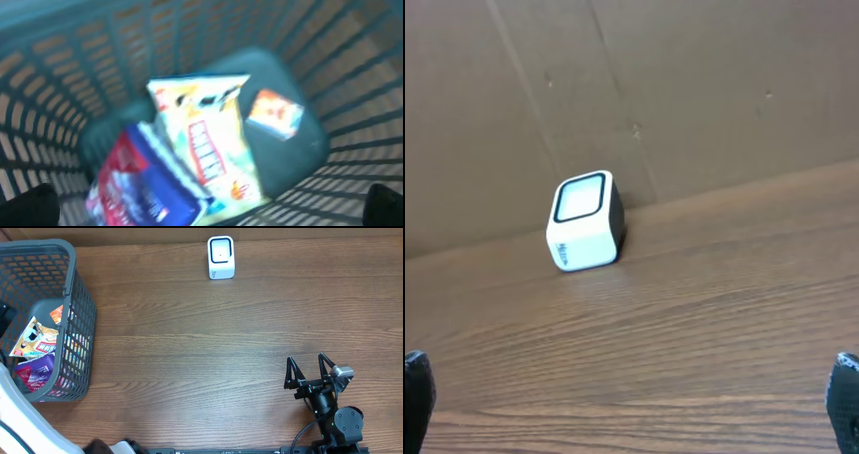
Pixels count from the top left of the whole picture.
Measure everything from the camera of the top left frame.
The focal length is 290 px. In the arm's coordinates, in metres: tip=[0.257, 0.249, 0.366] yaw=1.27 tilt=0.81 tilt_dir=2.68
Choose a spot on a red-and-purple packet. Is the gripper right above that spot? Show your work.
Red-and-purple packet: at (137, 196)
Spot straight below the gripper: (167, 199)
Error right in the image: about -0.032 m
Error up in the image: about 0.004 m
Image right, in the arm's axes = (cos(yaw), sin(yaw)) = (cos(1.27), sin(1.27)) = (0.296, 0.955)
Image up, in the arm's axes = (-sin(yaw), cos(yaw)) = (-0.955, 0.296)
Move = error right * image right + error up * image up = -0.032 * (0.296, 0.955) + 0.004 * (-0.955, 0.296) = (-0.013, -0.029) m
New position = tip + move = (0.257, 0.249) + (-0.013, -0.029) = (0.244, 0.220) m
Distance to move = sqrt((-0.013)^2 + (-0.029)^2) = 0.032 m
Lined up (within 0.02 m)? 0.032 >= 0.02, so no
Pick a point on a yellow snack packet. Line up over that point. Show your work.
Yellow snack packet: at (205, 138)
Spot straight below the gripper: (167, 199)
Error right in the image: about 0.051 m
Error up in the image: about 0.081 m
Image right, in the arm's axes = (cos(yaw), sin(yaw)) = (cos(1.27), sin(1.27)) = (0.296, 0.955)
Image up, in the arm's axes = (-sin(yaw), cos(yaw)) = (-0.955, 0.296)
Move = error right * image right + error up * image up = 0.051 * (0.296, 0.955) + 0.081 * (-0.955, 0.296) = (-0.062, 0.073) m
New position = tip + move = (0.257, 0.249) + (-0.062, 0.073) = (0.195, 0.322) m
Distance to move = sqrt((-0.062)^2 + 0.073^2) = 0.096 m
Lined up already (within 0.02 m)? 0.096 >= 0.02, so no
